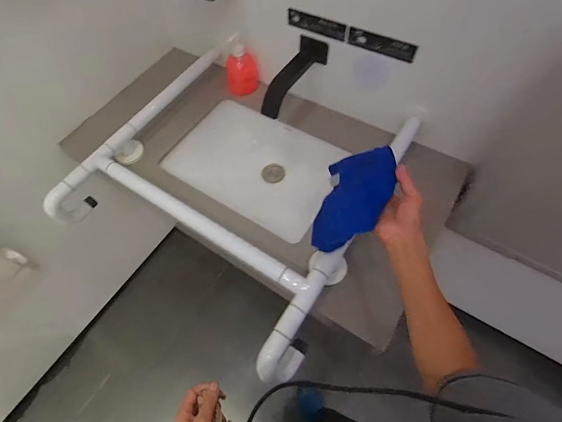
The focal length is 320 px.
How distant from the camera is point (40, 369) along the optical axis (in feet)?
4.34

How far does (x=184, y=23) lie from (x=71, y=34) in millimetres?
301

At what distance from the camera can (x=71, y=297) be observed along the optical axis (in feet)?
4.18

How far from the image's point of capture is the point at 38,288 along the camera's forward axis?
3.708 feet

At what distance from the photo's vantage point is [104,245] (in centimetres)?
133.1

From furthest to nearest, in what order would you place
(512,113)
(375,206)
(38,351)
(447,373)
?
(38,351) > (512,113) > (375,206) > (447,373)

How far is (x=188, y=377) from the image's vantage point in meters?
1.38

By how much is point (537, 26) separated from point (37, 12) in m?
0.99

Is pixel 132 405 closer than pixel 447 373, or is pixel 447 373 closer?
pixel 447 373

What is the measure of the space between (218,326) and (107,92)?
1084 millimetres

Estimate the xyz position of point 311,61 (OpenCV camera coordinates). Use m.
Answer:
(0.075, -0.379, 0.819)

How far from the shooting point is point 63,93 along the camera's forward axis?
0.87 metres

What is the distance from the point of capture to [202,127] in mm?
944

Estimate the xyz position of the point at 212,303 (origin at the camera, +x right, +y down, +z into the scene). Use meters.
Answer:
(-0.334, 0.446, 1.523)

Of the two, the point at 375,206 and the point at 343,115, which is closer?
the point at 375,206

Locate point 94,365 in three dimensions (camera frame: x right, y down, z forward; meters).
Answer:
(-0.836, 0.690, 1.377)

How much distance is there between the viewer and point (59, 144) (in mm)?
921

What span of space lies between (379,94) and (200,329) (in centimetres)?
125.1

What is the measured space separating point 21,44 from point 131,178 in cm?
42.7

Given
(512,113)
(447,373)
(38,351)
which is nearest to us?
(447,373)

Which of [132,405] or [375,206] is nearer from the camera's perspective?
[375,206]

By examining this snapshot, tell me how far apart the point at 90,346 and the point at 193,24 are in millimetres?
1399

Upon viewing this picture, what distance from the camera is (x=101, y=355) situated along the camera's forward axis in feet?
4.55
